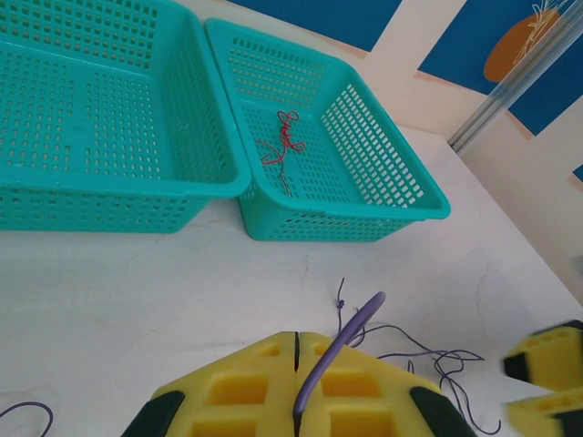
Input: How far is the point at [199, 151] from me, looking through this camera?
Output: Around 14.7 inches
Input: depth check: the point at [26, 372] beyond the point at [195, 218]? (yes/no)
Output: No
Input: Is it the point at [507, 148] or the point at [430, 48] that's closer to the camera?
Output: The point at [430, 48]
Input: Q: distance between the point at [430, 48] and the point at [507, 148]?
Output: Around 13.0 inches
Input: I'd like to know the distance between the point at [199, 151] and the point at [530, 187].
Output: Around 29.4 inches
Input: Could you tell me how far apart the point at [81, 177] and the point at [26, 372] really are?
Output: Around 5.5 inches
